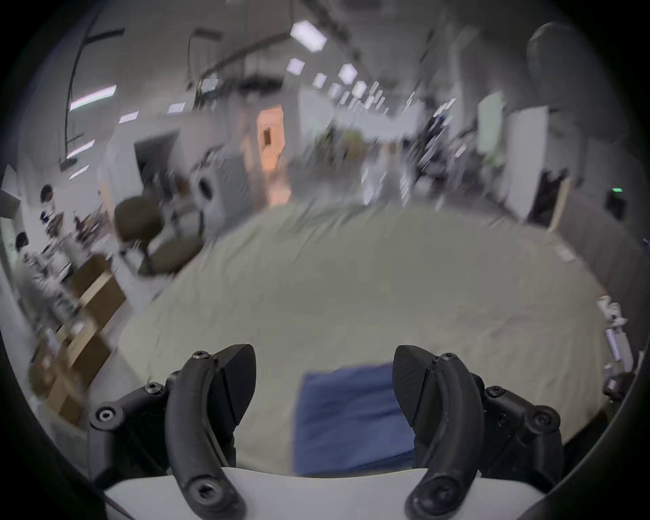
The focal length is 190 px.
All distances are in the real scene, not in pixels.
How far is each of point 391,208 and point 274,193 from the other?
3202 mm

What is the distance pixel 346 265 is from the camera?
0.586m

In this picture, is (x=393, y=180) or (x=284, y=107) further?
(x=284, y=107)

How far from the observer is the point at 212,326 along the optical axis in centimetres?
41.0

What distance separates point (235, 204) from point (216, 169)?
1.804ft

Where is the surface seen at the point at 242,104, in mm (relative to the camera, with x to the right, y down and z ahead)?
(-3090, -5894, 5223)

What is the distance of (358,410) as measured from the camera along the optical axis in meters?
0.252

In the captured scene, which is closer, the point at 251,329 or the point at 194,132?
the point at 251,329

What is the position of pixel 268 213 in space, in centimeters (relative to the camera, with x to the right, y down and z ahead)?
(-31.9, -26.8, 104.6)

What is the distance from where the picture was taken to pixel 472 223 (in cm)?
80.7

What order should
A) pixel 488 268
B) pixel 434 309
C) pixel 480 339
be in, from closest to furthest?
1. pixel 480 339
2. pixel 434 309
3. pixel 488 268

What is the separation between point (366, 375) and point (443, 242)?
0.603 meters

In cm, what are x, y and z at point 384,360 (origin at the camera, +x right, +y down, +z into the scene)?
(11.4, 19.1, 32.6)

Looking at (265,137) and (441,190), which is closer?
(441,190)

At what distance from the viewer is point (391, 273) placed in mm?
539

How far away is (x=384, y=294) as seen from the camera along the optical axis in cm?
47.2

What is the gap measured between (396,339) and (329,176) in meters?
4.756

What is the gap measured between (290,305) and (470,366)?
1.416 ft

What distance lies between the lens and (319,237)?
75.4cm

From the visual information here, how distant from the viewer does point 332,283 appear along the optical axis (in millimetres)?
523

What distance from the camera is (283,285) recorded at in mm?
527

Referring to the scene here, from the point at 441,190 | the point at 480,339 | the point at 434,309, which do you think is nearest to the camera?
the point at 480,339

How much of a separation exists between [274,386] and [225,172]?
2434 millimetres
